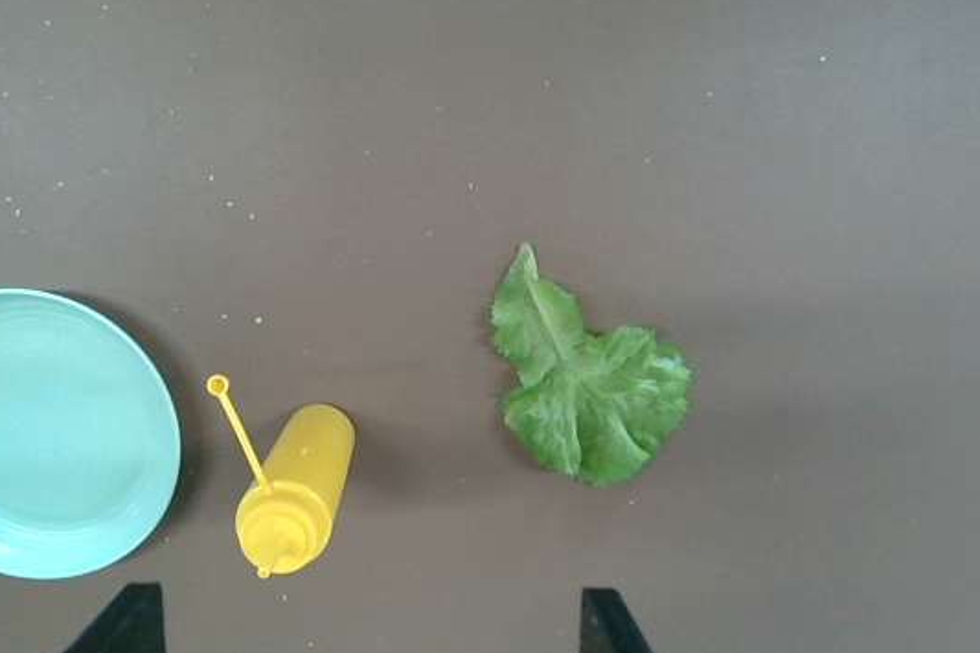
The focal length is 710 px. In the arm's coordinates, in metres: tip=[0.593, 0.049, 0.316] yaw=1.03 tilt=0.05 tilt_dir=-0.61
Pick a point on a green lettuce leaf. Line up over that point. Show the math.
Green lettuce leaf: pixel (594, 405)
Spot straight below the gripper: (406, 355)
Gap right in the picture ≈ 0.125 m
Gap up in the picture ≈ -0.033 m
Picture right, in the arm's axes = (cos(yaw), sin(yaw)) = (cos(1.03), sin(1.03)) = (0.515, 0.857)
Picture up, in the arm's axes = (-sin(yaw), cos(yaw)) = (-0.857, 0.515)
Move = gap right × picture right + gap up × picture up = 0.125 × (0.515, 0.857) + (-0.033) × (-0.857, 0.515) = (0.093, 0.090) m
Target = tip + move = (0.593, 0.049) + (0.093, 0.090) = (0.686, 0.139) m
Distance to move = √(0.093² + 0.090²) = 0.129 m
Already lined up (within 0.02 m)? 0.129 ≥ 0.02, so no
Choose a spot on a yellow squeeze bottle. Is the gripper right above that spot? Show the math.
Yellow squeeze bottle: pixel (287, 508)
Spot straight below the gripper: (406, 355)
Gap right in the picture ≈ -0.054 m
Gap up in the picture ≈ -0.046 m
Picture right, in the arm's axes = (cos(yaw), sin(yaw)) = (cos(1.03), sin(1.03)) = (0.515, 0.857)
Picture up, in the arm's axes = (-sin(yaw), cos(yaw)) = (-0.857, 0.515)
Move = gap right × picture right + gap up × picture up = -0.054 × (0.515, 0.857) + (-0.046) × (-0.857, 0.515) = (0.012, -0.070) m
Target = tip + move = (0.593, 0.049) + (0.012, -0.070) = (0.605, -0.021) m
Distance to move = √(0.012² + (-0.070)²) = 0.071 m
Lined up (within 0.02 m)? 0.071 ≥ 0.02, so no
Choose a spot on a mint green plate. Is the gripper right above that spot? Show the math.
Mint green plate: pixel (26, 429)
Spot straight below the gripper: (406, 355)
Gap right in the picture ≈ -0.258 m
Gap up in the picture ≈ -0.048 m
Picture right, in the arm's axes = (cos(yaw), sin(yaw)) = (cos(1.03), sin(1.03)) = (0.515, 0.857)
Picture up, in the arm's axes = (-sin(yaw), cos(yaw)) = (-0.857, 0.515)
Move = gap right × picture right + gap up × picture up = -0.258 × (0.515, 0.857) + (-0.048) × (-0.857, 0.515) = (-0.092, -0.246) m
Target = tip + move = (0.593, 0.049) + (-0.092, -0.246) = (0.501, -0.197) m
Distance to move = √((-0.092)² + (-0.246)²) = 0.263 m
Lined up (within 0.02 m)? 0.263 ≥ 0.02, so no
